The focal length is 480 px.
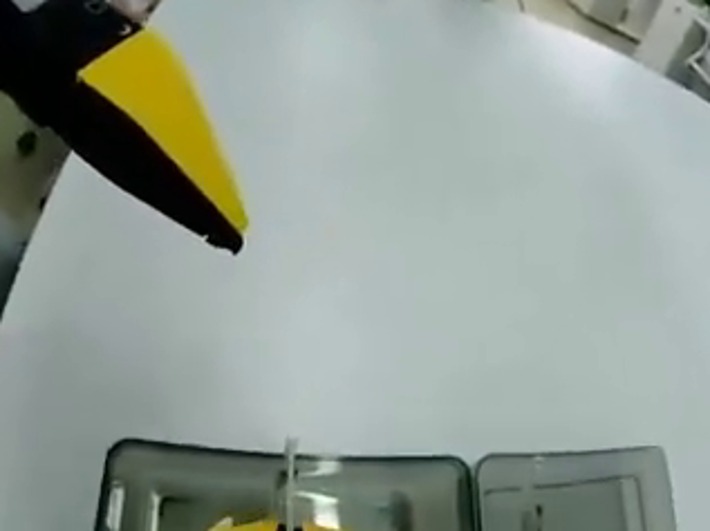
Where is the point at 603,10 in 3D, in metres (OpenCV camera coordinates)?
(2.317, -2.340, 3.423)

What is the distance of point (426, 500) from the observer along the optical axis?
15.1 centimetres

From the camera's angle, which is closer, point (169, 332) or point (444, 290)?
point (169, 332)

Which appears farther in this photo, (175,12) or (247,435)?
(175,12)

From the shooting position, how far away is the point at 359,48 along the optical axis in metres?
0.392

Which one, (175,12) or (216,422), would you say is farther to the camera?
(175,12)

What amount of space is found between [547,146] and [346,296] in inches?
9.59

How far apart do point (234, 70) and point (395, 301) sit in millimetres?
221

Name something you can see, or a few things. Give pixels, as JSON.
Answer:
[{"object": "thin clear divider", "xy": [290, 478]}]

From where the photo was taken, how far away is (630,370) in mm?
242

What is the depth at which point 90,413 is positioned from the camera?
0.531 feet

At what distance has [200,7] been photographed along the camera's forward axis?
39.6cm

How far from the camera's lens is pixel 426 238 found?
0.261 m

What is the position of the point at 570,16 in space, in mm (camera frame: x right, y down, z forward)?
(1889, -2139, 3358)

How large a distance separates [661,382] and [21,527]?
34.0cm

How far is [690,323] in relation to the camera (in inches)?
11.18

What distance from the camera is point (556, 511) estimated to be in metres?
0.155

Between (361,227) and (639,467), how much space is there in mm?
186
